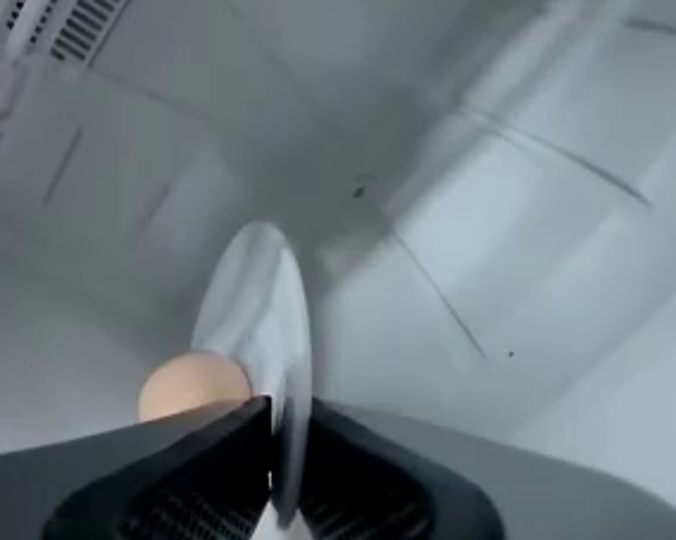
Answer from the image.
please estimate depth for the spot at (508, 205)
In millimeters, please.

Somewhere near 120 mm.

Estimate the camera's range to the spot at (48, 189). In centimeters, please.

It's roughly 16.4 cm from the lens.

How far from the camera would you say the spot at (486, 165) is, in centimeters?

Close to 13.1 cm.

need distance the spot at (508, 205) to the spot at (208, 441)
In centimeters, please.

roughly 11.5 cm

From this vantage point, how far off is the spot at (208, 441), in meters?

Estimated at 0.078 m.

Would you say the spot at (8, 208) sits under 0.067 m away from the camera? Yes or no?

No

